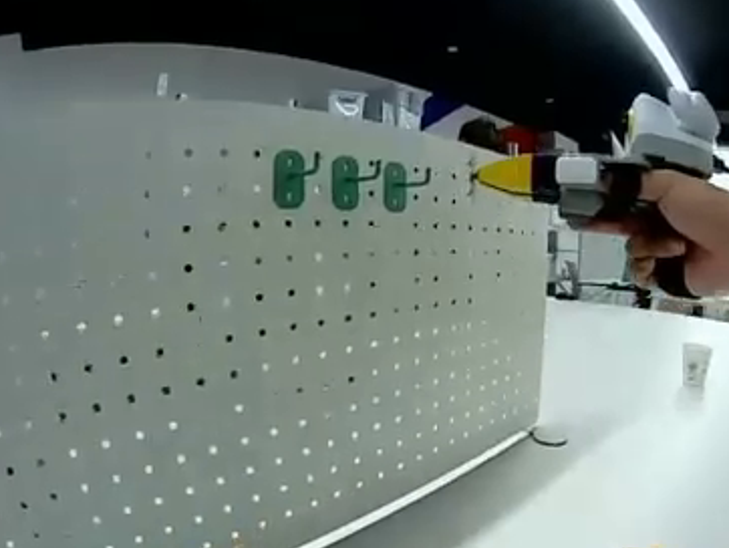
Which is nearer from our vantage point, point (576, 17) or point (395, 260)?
point (395, 260)

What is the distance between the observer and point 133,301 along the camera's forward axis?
0.25 meters

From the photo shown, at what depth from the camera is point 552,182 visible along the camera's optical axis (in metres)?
0.28

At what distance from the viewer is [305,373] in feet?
1.07

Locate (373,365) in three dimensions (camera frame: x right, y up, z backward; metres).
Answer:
(0.007, -0.080, -0.366)

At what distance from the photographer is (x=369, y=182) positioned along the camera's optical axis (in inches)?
14.00

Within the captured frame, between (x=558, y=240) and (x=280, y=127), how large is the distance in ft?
15.79

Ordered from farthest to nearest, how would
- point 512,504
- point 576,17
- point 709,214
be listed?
point 576,17, point 512,504, point 709,214

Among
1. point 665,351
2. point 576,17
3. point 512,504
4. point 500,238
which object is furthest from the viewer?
point 576,17

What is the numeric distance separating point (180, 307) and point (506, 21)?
337.3cm

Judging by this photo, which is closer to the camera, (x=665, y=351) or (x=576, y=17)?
(x=665, y=351)

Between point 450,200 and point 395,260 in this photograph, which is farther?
point 450,200

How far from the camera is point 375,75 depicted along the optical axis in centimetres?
349.7

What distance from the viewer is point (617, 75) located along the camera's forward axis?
3.35m

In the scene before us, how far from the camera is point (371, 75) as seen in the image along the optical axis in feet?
11.37

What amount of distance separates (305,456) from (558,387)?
58.4cm

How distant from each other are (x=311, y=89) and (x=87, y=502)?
3.33 m

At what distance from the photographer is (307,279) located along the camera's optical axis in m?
0.33

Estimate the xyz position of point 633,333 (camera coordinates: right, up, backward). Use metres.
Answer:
(0.881, -0.164, -1.196)

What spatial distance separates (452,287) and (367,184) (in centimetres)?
14.3

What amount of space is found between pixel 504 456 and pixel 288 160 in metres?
0.43

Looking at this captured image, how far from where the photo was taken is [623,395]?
2.156 feet

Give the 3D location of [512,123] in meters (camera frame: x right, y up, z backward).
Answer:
(1.643, 1.835, -4.608)
